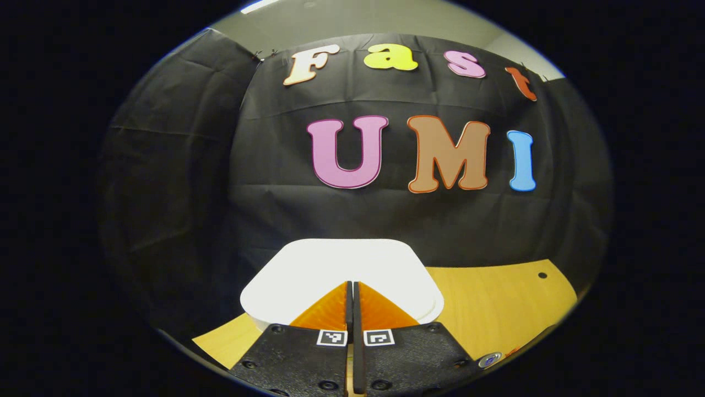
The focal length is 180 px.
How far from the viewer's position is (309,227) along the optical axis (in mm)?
741

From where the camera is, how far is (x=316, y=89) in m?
0.61

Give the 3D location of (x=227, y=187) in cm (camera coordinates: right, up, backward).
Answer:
(-59.8, 7.1, -68.1)

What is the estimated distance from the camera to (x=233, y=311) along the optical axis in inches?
22.19

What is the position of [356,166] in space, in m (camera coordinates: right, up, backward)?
(0.016, 0.146, -0.649)

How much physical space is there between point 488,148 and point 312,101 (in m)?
0.75

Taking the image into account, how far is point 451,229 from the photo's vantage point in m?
0.61

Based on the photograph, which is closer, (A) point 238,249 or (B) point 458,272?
(B) point 458,272

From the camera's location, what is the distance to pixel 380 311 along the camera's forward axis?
0.312 feet

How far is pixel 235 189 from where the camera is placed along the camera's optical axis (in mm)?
720

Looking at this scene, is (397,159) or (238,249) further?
(238,249)

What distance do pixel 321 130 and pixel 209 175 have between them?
20.81 inches

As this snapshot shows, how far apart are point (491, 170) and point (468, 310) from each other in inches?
21.97

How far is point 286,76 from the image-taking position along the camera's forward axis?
0.62 m

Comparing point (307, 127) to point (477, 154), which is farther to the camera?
point (307, 127)

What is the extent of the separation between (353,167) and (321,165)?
13.1cm

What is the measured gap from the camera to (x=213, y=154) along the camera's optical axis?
552mm
